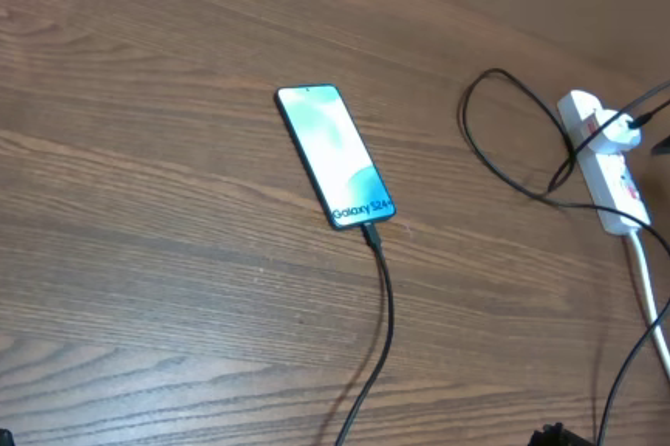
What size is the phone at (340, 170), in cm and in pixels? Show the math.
Physical span ~ 15.6 cm
Endpoints: (299, 85), (366, 222)
Apparent span = sqrt((366 - 299)**2 + (222 - 85)**2) = 153 px
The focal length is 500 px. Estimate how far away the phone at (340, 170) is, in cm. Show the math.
Depth = focal length * physical span / apparent span = 500 * 15.6 / 153 = 51.0 cm
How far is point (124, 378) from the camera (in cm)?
34.9
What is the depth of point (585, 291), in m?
0.564
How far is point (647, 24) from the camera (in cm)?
91.3
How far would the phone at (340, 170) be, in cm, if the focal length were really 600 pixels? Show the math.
Depth = focal length * physical span / apparent span = 600 * 15.6 / 153 = 61.2 cm
